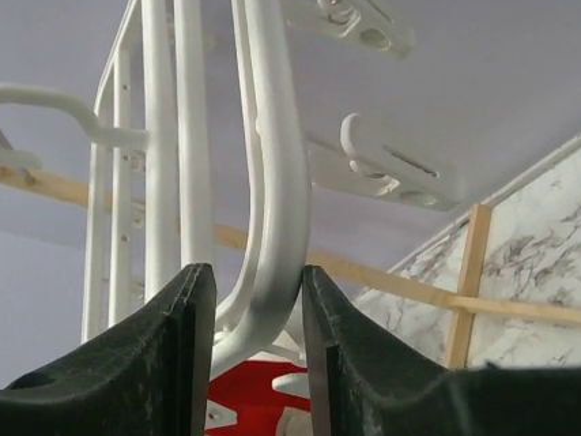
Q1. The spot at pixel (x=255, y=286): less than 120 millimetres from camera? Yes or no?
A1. no

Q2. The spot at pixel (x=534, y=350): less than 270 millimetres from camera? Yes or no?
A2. no

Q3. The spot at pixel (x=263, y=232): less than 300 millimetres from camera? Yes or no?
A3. yes

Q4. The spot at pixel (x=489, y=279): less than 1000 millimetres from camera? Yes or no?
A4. yes

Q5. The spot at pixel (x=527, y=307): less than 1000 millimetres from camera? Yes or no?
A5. yes

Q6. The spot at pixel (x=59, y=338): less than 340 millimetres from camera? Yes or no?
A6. no

